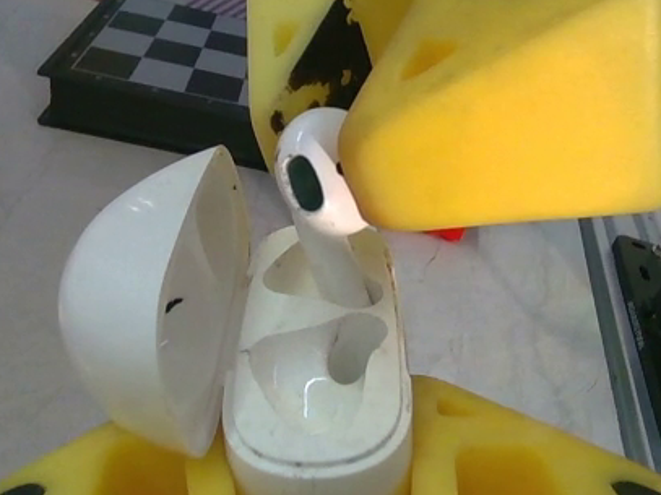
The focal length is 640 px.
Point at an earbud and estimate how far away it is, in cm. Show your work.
Location: (309, 179)
Edge pixels: (304, 114), (340, 304)
Size in the image = √((340 - 304)² + (304 - 114)²) = 193 px
True size ≈ 2.3 cm
Depth = focal length × true size / size in the image = 640 × 2.3 / 193 = 7.6 cm
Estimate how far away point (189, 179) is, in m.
0.075
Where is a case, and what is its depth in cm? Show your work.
Location: (309, 442)
Edge pixels: (112, 204), (408, 478)
Size in the image = √((408 - 112)² + (478 - 204)²) = 403 px
True size ≈ 4.2 cm
Depth = focal length × true size / size in the image = 640 × 4.2 / 403 = 6.7 cm
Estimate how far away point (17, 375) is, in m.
0.293
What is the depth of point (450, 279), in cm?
42.3
